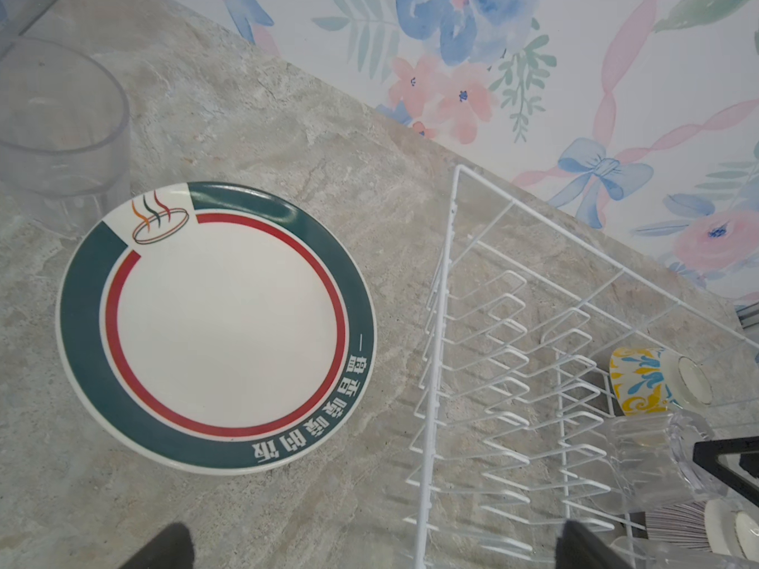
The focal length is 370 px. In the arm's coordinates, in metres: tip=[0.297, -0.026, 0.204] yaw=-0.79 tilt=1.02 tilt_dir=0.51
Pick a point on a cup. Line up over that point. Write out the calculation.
Cup: at (73, 175)
Spot straight below the gripper: (253, 544)
Gap right in the picture ≈ -0.142 m
Gap up in the picture ≈ 0.182 m
Picture right, in the arm's axes = (cos(yaw), sin(yaw)) = (cos(-0.79), sin(-0.79)) = (0.704, -0.710)
Picture up, in the arm's axes = (-sin(yaw), cos(yaw)) = (0.710, 0.704)
Move = gap right × picture right + gap up × picture up = -0.142 × (0.704, -0.710) + 0.182 × (0.710, 0.704) = (0.029, 0.229) m
Target = tip + move = (0.297, -0.026) + (0.029, 0.229) = (0.326, 0.203) m
Length of the move = √(0.029² + 0.229²) = 0.231 m
Lined up before moving (within 0.02 m)? 0.231 ≥ 0.02, so no
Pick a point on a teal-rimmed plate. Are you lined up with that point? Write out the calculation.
Teal-rimmed plate: at (218, 319)
Spot straight below the gripper: (253, 544)
Gap right in the picture ≈ -0.048 m
Gap up in the picture ≈ 0.132 m
Picture right, in the arm's axes = (cos(yaw), sin(yaw)) = (cos(-0.79), sin(-0.79)) = (0.704, -0.710)
Picture up, in the arm's axes = (-sin(yaw), cos(yaw)) = (0.710, 0.704)
Move = gap right × picture right + gap up × picture up = -0.048 × (0.704, -0.710) + 0.132 × (0.710, 0.704) = (0.060, 0.127) m
Target = tip + move = (0.297, -0.026) + (0.060, 0.127) = (0.357, 0.101) m
Length of the move = √(0.060² + 0.127²) = 0.140 m
Lined up (within 0.02 m)? 0.140 ≥ 0.02, so no
